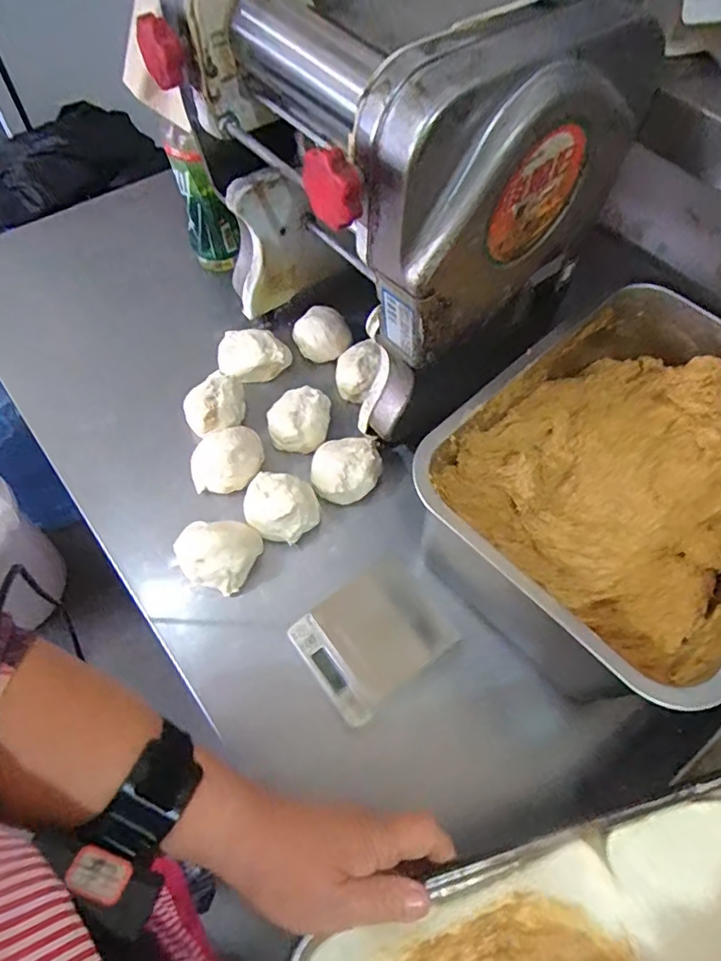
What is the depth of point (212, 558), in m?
0.504
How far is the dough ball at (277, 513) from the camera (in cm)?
55.1
